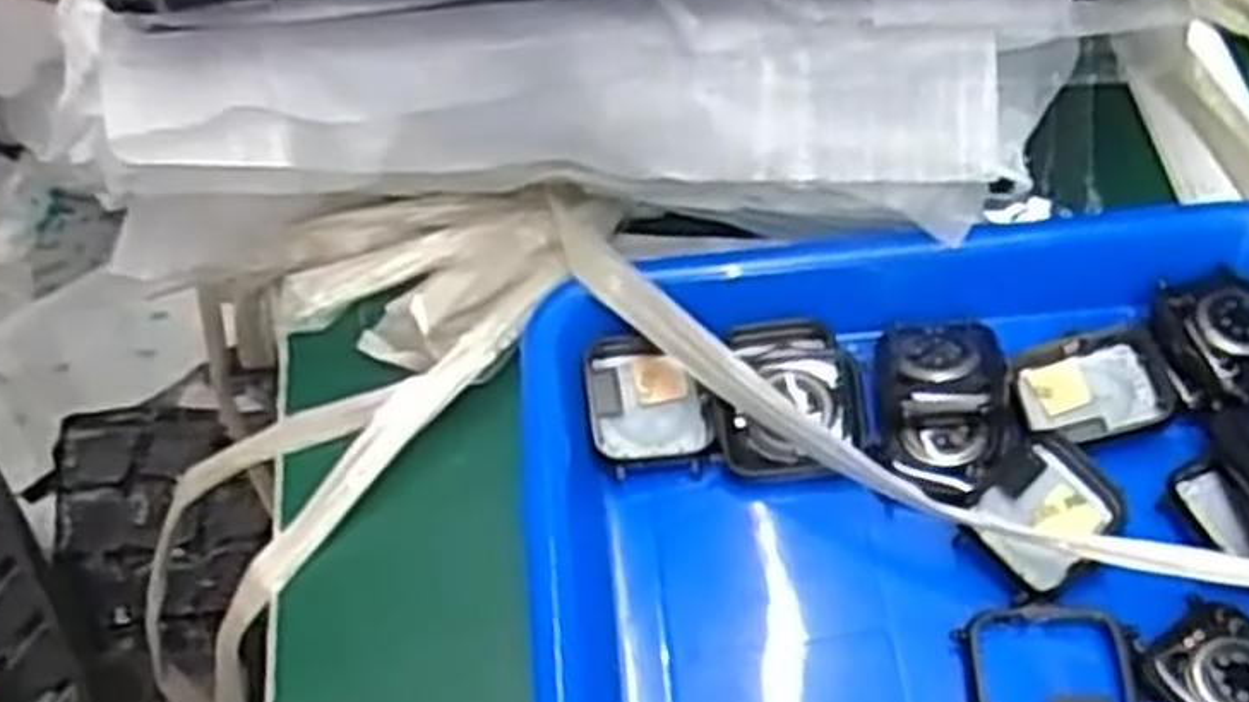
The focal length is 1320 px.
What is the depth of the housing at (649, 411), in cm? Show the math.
Opposite edges: (585, 403), (711, 403)
Real size ~ 3.7 cm
Apparent size = 711 - 585 = 126 px
Depth = focal length * real size / apparent size = 1320 * 3.7 / 126 = 38.8 cm
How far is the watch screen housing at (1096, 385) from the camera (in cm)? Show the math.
Opposite edges: (1018, 408), (1166, 367)
Real size ~ 4.5 cm
Apparent size = sqrt((1166 - 1018)**2 + (408 - 367)**2) = 154 px
Depth = focal length * real size / apparent size = 1320 * 4.5 / 154 = 38.6 cm
